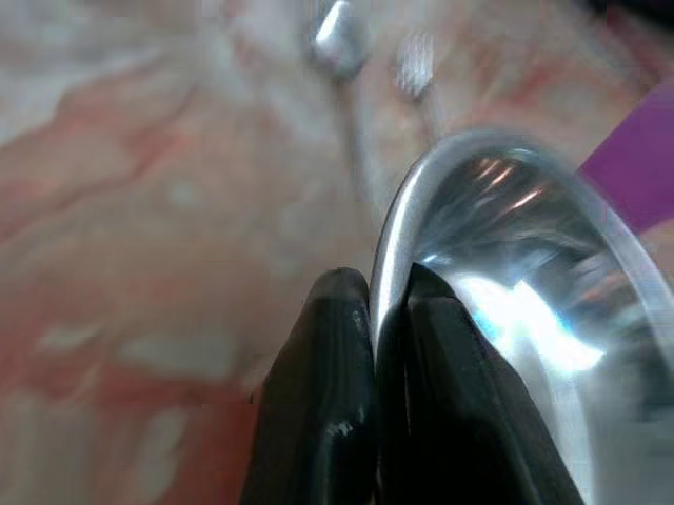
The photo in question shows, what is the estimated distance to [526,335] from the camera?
6.69 inches

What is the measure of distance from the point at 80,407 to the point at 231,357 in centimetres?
4.4

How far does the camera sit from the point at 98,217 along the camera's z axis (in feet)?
0.508

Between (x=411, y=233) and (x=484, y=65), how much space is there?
0.341 metres

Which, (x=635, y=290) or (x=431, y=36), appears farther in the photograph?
(x=431, y=36)

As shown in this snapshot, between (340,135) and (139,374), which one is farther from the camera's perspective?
(340,135)

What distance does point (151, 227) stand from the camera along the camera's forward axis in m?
0.160

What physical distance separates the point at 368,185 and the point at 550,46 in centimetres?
39.1

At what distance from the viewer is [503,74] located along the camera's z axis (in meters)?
0.376

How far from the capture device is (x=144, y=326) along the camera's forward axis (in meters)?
0.139

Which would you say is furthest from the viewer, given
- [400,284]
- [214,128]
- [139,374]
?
[214,128]

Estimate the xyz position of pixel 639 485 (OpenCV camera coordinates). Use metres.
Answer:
(0.105, 0.082, 0.153)

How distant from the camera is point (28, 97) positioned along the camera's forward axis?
17.3 cm

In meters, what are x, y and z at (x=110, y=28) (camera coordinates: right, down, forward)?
(-0.117, -0.113, 0.215)

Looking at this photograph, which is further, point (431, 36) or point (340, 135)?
point (431, 36)

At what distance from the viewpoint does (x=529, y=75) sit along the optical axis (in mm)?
400

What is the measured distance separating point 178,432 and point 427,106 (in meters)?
0.244

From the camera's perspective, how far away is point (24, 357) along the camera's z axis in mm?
122

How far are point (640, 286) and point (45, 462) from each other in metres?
0.197

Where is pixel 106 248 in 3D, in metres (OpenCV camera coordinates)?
(-0.082, -0.002, 0.149)

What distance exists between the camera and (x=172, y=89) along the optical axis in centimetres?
20.6

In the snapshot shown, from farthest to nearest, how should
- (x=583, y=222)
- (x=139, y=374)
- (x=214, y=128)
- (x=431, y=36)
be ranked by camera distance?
(x=431, y=36), (x=214, y=128), (x=583, y=222), (x=139, y=374)

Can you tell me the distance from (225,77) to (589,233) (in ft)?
0.618
